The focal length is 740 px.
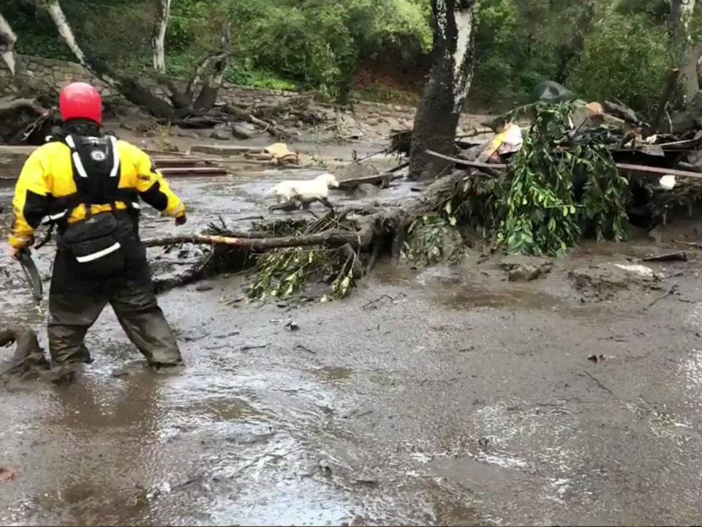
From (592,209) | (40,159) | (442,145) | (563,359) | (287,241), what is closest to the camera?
(40,159)

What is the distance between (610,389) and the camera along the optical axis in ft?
14.9

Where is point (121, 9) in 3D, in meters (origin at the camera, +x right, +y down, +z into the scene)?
(-6.96, -7.71, 22.38)

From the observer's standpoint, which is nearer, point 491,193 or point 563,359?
point 563,359

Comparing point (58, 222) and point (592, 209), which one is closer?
point (58, 222)

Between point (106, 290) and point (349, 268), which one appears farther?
point (349, 268)

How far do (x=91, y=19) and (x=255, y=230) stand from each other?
1709cm

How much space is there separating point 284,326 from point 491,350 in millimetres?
1599

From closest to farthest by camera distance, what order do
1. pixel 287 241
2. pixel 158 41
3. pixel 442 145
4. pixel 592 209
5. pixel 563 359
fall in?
pixel 563 359
pixel 287 241
pixel 592 209
pixel 442 145
pixel 158 41

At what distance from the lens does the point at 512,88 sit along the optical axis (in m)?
33.3

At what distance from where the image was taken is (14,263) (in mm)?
7348

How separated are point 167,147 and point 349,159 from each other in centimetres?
429

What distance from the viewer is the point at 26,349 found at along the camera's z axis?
15.6ft

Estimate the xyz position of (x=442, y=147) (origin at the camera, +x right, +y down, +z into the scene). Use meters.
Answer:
(1.27, -1.60, 10.19)

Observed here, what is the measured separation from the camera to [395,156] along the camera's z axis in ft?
41.5

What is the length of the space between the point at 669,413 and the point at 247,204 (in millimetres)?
7394

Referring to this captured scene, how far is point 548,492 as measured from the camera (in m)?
3.34

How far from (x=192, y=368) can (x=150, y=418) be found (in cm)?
81

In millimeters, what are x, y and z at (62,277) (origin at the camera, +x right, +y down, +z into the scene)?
(-1810, 85, 4625)

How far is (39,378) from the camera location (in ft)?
15.3

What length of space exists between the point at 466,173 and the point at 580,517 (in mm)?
5597

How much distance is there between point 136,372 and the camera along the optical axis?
480 centimetres

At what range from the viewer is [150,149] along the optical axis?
1716cm
